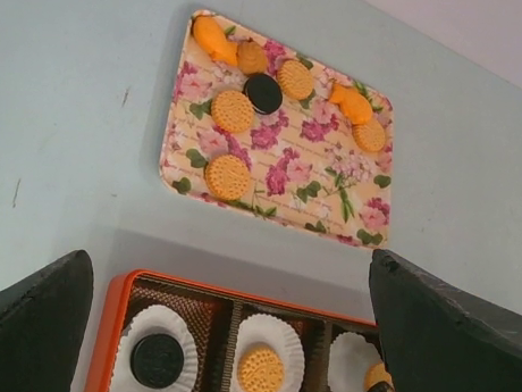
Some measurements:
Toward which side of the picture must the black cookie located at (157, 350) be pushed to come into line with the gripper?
right
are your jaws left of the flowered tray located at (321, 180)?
yes
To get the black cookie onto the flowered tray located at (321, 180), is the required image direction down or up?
up
